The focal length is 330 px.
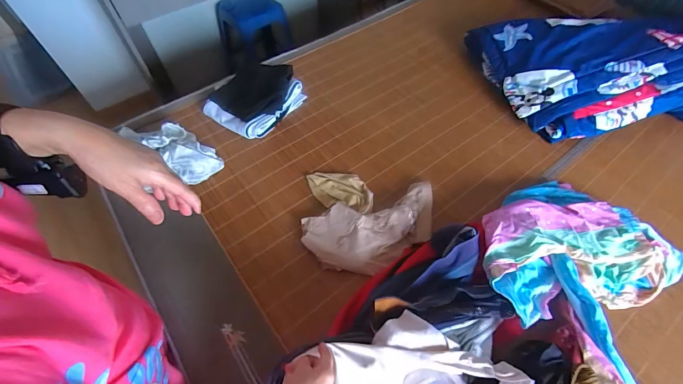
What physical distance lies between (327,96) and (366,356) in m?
0.818

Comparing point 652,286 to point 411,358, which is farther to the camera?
point 652,286

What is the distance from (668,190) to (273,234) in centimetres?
105.9

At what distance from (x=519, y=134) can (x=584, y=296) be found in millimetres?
504

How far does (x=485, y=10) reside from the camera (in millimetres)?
1359

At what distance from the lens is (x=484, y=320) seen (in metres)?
0.623

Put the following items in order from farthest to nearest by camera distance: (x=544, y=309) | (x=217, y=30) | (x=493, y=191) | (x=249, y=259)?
1. (x=217, y=30)
2. (x=493, y=191)
3. (x=249, y=259)
4. (x=544, y=309)

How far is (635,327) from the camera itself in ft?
2.225

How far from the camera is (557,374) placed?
0.559 metres

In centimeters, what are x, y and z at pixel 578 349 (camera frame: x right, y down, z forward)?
(44.1, 29.4, 61.3)

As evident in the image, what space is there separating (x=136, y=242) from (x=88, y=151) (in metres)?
0.573

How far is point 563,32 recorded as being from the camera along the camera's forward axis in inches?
39.54

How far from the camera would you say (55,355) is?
0.721 ft

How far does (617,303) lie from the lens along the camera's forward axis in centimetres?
69.9

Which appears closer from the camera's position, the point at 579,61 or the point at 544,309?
the point at 544,309

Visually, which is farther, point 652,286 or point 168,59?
point 168,59

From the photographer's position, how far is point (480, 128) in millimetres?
1002

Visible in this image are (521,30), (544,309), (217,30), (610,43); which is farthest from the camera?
(217,30)

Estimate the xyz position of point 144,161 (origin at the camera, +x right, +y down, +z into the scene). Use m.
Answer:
(-0.210, -0.033, 0.351)

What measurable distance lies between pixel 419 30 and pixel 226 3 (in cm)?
110.8

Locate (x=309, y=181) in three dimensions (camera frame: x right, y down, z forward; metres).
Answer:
(-0.087, -0.027, 0.883)

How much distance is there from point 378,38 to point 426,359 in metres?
1.162

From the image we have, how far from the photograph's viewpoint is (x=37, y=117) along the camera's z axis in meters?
0.306
